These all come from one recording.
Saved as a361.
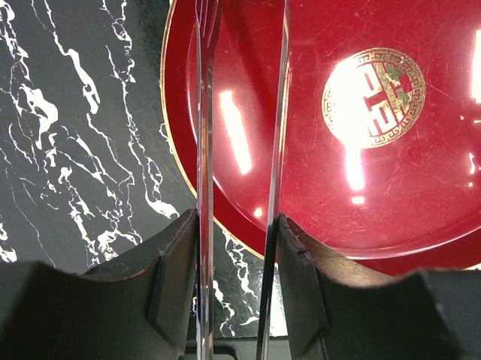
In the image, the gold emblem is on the right.
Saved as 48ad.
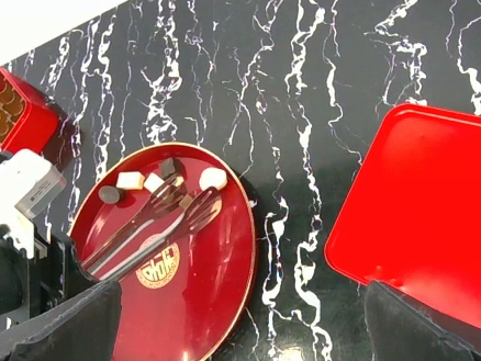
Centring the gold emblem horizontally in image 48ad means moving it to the right.
